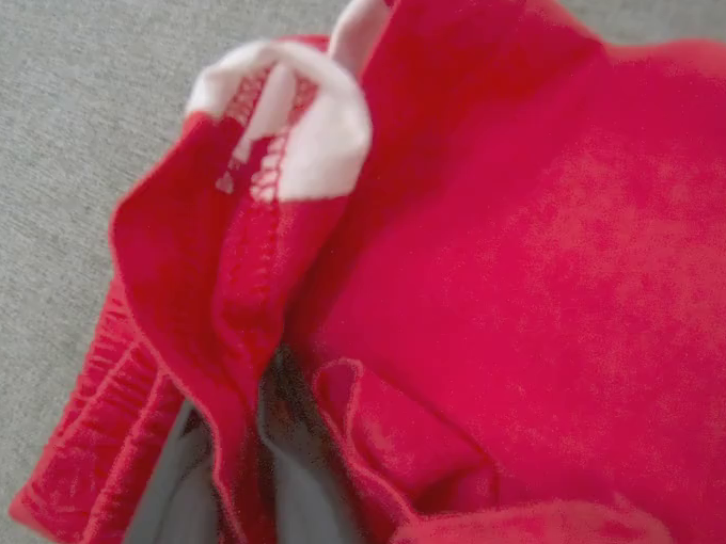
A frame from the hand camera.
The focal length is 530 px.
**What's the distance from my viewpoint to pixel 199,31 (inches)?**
5.3 inches

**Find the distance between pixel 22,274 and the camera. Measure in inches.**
5.1 inches

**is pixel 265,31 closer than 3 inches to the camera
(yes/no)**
No

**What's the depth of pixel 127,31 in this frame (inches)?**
5.5 inches

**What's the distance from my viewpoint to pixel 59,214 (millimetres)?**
130 millimetres

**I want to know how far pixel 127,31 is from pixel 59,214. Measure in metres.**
0.056 metres

